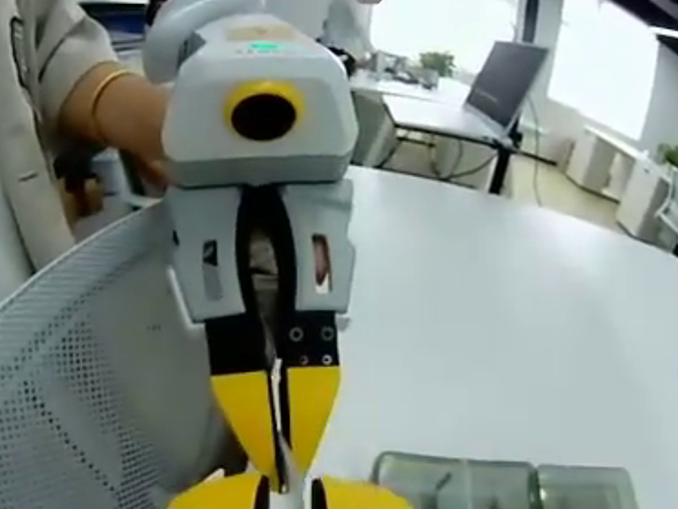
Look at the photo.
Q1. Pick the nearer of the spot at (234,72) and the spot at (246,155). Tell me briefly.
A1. That would be the spot at (234,72).

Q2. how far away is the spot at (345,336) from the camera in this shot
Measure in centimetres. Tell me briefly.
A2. Looks like 35.7 cm.

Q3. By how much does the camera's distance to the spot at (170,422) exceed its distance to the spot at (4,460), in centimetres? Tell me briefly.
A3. The gap is 10.9 cm.

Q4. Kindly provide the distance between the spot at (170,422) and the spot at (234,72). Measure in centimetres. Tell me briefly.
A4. Somewhere around 21.5 cm.

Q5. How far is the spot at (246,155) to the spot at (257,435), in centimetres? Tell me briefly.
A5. My estimate is 10.3 cm.

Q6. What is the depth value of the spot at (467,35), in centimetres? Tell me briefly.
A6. That's 377.4 cm.

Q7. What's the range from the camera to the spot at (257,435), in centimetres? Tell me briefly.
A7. I'd say 12.1 cm.

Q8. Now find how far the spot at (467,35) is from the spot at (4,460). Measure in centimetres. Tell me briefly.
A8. roughly 482.2 cm

